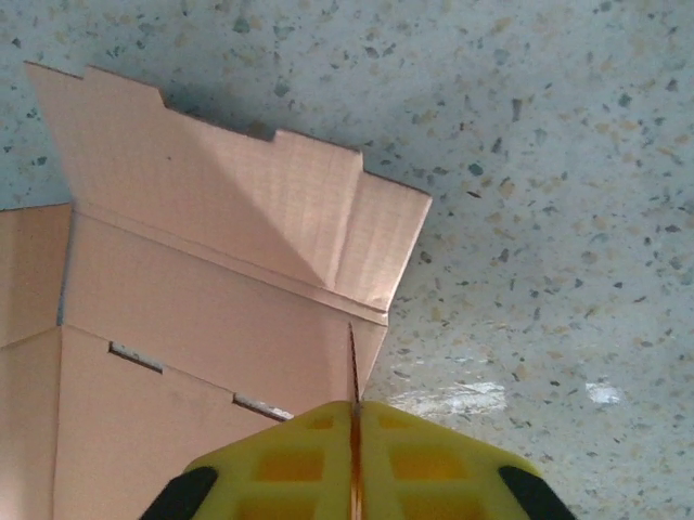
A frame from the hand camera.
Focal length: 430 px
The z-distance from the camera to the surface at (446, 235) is 0.106 m.
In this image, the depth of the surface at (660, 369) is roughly 0.105 m.
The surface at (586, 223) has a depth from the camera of 0.099 m.
